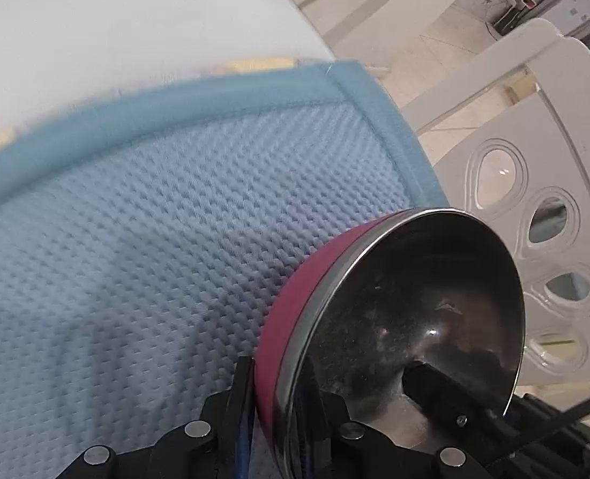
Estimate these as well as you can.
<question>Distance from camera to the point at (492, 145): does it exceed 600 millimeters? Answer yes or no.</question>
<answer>no</answer>
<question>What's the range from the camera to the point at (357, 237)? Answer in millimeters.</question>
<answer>100 millimeters</answer>
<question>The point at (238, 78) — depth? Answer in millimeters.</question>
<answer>176 millimeters</answer>
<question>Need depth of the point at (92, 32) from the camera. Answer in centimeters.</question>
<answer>17.2 centimeters</answer>
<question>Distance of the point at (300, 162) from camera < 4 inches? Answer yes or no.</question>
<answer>no</answer>
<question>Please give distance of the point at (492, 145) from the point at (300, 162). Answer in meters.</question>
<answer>0.183 meters</answer>
